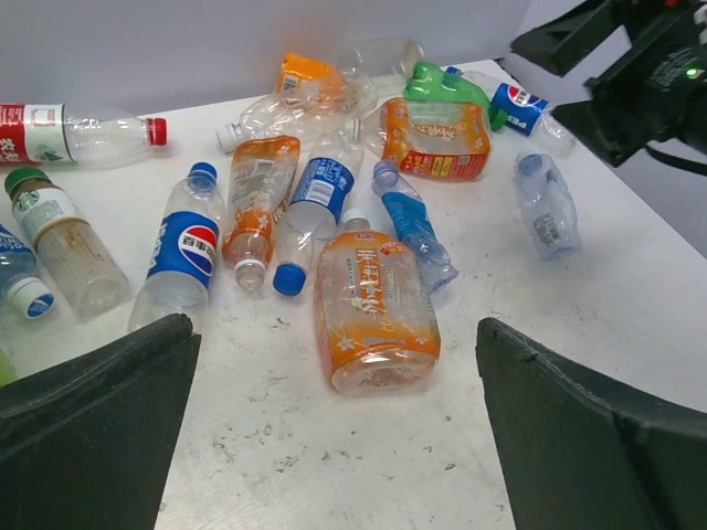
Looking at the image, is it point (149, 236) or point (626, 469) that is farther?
point (149, 236)

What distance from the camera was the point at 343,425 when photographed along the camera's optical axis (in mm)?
431

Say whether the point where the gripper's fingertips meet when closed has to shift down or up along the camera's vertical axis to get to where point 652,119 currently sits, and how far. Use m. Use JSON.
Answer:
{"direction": "up", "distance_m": 0.121}

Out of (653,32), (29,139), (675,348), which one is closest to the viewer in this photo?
(653,32)

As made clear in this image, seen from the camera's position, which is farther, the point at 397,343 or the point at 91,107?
the point at 91,107

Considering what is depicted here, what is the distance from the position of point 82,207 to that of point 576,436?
1.809ft

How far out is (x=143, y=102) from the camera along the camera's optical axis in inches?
24.06

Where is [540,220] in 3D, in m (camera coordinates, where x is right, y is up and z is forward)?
(0.248, 0.059, 0.634)

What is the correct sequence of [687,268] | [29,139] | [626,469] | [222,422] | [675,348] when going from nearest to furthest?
[626,469]
[222,422]
[29,139]
[675,348]
[687,268]

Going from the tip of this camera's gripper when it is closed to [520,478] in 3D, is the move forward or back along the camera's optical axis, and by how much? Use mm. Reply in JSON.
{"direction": "back", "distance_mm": 41}

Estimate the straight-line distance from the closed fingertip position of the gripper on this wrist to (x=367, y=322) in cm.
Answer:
27.1

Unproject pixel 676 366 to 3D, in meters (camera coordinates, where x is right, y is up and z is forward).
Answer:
(0.371, -0.116, 0.545)

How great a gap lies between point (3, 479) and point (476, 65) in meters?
0.92

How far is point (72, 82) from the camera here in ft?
1.80

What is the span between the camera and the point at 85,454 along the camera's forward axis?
0.290 ft

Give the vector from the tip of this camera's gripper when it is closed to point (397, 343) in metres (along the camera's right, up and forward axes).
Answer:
(0.044, -0.049, 0.263)

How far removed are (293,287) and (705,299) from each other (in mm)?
538

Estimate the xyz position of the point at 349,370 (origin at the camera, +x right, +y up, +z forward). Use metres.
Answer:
(-0.003, -0.090, 0.407)

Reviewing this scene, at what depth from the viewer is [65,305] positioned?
1.448ft

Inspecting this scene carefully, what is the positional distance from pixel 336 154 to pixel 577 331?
0.35 metres

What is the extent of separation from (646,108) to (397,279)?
23.8 cm

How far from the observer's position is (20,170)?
0.47 meters

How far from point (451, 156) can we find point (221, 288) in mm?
335

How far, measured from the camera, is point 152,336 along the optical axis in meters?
0.12

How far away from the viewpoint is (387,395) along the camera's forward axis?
45.6 centimetres

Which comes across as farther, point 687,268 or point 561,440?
point 687,268

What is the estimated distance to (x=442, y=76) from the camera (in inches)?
27.56
